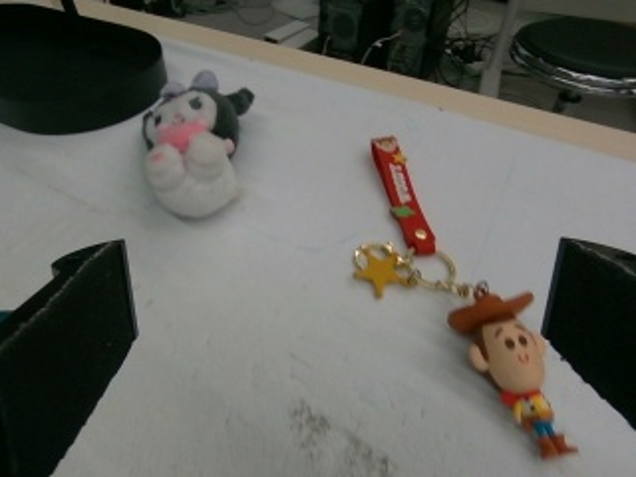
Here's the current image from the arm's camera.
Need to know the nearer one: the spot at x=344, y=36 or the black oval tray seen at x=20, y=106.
The black oval tray seen at x=20, y=106 is closest.
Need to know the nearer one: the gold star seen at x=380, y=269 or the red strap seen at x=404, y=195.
The gold star is closest.
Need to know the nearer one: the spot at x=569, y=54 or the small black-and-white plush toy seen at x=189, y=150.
The small black-and-white plush toy seen at x=189, y=150 is closest.
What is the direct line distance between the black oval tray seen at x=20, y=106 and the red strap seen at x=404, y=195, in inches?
Around 11.9 in, point to point.
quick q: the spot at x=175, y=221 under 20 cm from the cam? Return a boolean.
false
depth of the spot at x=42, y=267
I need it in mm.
About 244 mm from the camera.
